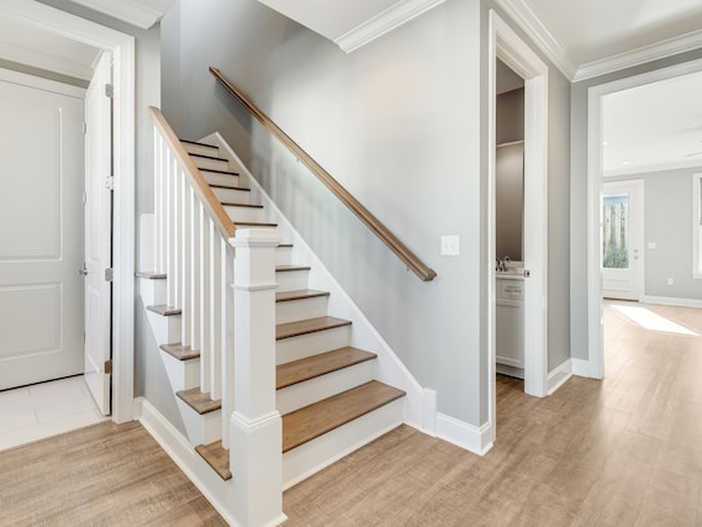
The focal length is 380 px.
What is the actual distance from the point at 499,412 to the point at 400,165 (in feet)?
5.48

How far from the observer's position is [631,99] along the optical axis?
12.3ft

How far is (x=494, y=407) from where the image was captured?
2034 millimetres

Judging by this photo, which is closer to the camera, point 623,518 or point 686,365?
point 623,518

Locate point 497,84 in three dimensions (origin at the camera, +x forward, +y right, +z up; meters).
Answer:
(3.29, 1.29, 1.57)

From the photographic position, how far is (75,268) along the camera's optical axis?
3014 mm

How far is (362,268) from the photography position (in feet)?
8.20

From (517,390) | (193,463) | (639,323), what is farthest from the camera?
(639,323)

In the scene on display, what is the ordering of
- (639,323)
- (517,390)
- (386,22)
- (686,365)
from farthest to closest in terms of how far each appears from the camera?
1. (639,323)
2. (686,365)
3. (517,390)
4. (386,22)

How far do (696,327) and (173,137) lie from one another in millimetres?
6227

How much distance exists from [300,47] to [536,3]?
1.71 m

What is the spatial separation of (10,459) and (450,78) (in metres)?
2.94

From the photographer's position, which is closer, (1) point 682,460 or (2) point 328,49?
(1) point 682,460

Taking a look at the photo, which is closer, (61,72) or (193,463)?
(193,463)

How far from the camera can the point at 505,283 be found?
290 centimetres

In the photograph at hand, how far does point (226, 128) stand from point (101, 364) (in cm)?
253

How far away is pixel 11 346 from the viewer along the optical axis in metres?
2.79

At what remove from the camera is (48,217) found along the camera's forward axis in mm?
2893

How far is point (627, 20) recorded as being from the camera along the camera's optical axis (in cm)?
234

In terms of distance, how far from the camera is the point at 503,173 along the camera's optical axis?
335 cm

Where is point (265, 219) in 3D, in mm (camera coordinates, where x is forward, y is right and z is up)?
(3371, -754, 395)

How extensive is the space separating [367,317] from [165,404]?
1243 mm

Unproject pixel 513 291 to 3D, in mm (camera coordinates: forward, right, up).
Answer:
(2860, 1249, -217)
